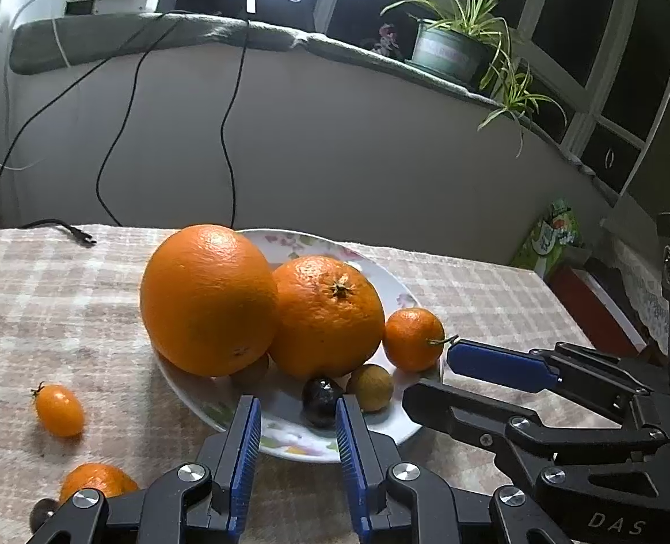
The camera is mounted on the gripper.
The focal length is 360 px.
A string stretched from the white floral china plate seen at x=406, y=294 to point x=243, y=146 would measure 39.0 centimetres.
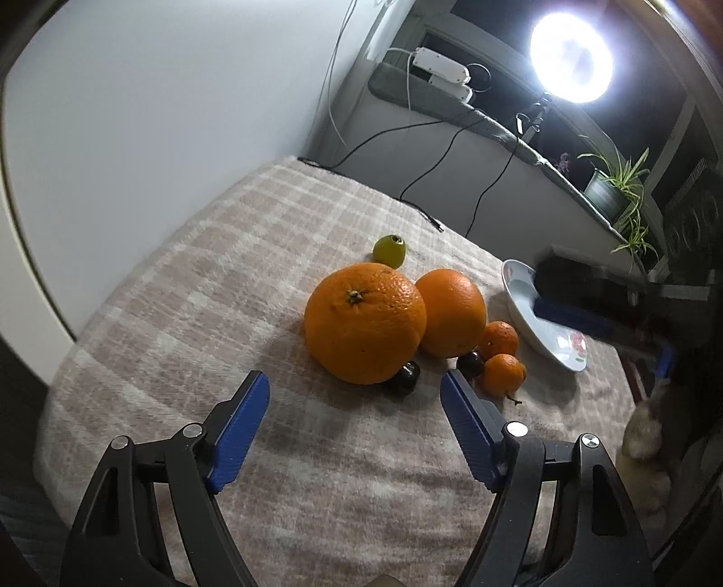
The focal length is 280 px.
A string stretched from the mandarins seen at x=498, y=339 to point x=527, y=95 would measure 142.1 centimetres.
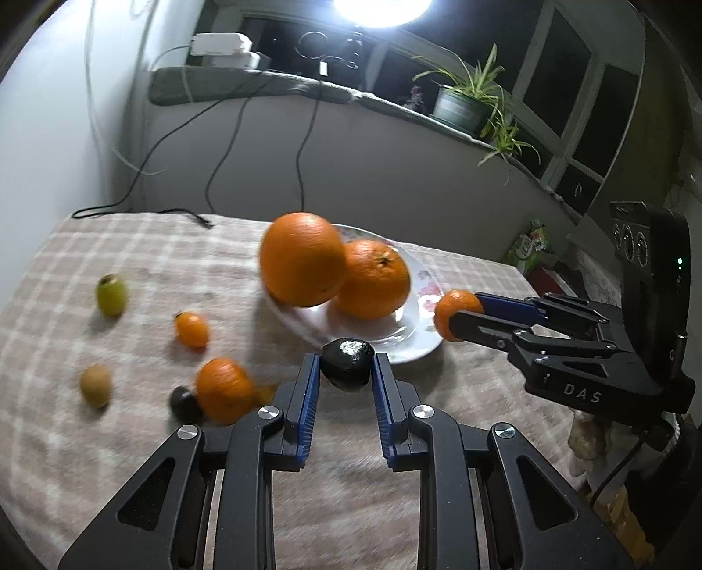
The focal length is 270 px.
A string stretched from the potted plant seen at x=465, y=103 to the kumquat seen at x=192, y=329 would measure 76.0 centimetres.
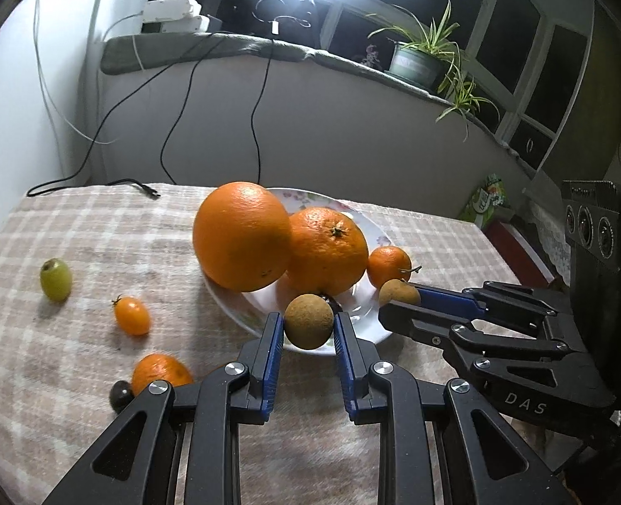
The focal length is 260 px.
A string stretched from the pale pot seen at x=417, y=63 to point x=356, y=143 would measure 29.5 centimetres.
